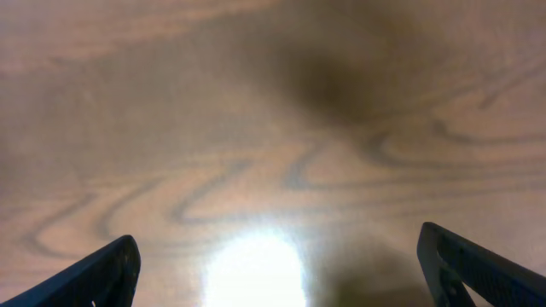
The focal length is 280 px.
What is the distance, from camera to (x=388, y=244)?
292 mm

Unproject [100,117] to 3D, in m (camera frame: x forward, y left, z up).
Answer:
(0.345, 0.213, 0.044)

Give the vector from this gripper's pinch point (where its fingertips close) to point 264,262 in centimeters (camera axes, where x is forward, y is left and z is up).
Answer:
(21.0, 0.7, -8.6)

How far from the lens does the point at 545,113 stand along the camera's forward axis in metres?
0.287

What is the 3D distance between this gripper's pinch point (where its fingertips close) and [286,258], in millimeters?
224

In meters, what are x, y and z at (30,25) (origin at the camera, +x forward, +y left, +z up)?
(0.370, 0.323, 0.171)

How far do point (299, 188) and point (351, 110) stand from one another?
4.17 inches

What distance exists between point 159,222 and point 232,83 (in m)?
0.183

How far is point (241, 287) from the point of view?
1.000ft

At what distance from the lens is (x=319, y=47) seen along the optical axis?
12.65 inches

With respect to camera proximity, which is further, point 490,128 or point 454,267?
point 490,128

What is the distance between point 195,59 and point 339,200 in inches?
9.38

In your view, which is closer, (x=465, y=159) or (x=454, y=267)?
(x=454, y=267)

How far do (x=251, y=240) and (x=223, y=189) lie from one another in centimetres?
6.5

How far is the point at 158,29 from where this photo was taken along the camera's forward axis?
34.8 cm

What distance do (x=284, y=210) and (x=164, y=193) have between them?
5.62 inches

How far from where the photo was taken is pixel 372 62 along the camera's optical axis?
1.025ft

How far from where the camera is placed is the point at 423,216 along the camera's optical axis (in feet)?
0.954

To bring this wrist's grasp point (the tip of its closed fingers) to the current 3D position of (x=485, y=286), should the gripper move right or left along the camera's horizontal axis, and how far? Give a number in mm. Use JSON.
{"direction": "right", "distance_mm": 52}

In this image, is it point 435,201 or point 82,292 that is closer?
point 82,292

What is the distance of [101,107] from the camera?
34.6 centimetres

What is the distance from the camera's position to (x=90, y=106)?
34.8 centimetres

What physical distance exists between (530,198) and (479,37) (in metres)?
0.178

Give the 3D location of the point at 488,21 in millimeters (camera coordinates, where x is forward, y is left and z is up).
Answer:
(302, -240, 144)

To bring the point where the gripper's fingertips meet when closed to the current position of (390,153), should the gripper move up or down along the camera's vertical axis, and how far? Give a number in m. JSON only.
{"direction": "up", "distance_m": 0.033}
